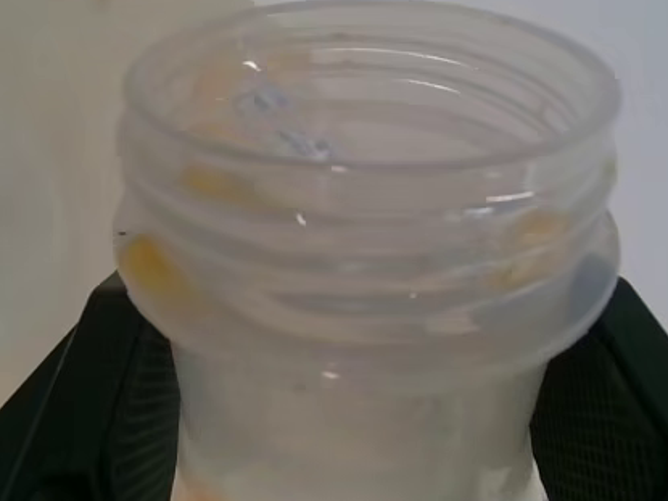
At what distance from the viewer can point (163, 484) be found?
0.239 ft

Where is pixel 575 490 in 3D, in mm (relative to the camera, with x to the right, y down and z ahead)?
(27, 27, 75)

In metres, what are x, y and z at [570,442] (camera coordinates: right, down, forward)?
(0.027, 0.022, 0.075)

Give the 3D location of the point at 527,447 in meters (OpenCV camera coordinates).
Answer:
(0.025, 0.025, 0.086)

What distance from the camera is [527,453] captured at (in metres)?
0.09

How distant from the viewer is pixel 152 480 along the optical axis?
0.226 feet

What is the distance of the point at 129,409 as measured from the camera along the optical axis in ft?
0.21

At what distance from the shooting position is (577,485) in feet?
0.24

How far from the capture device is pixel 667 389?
6.6 cm

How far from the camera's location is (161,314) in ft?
0.24

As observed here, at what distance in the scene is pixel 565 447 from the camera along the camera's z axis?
0.08 m

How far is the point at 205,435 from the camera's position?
7.8 cm
